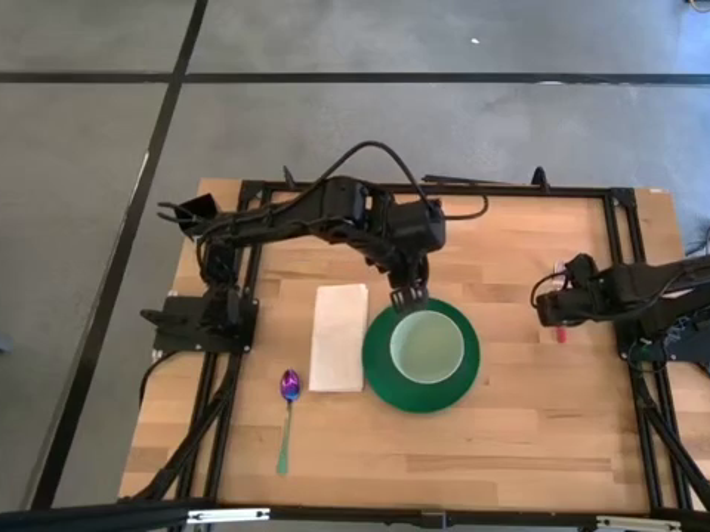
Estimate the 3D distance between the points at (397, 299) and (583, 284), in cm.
38.2
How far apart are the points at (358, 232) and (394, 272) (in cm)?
16.8
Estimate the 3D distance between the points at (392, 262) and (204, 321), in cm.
44.8
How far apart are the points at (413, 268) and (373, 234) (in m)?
0.150
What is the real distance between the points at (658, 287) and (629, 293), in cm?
4.4
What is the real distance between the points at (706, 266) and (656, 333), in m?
0.246
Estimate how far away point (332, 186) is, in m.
0.572
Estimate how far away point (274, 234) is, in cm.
61.4
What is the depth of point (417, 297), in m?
0.686
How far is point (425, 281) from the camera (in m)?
0.699
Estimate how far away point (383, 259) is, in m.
0.671
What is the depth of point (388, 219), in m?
0.597
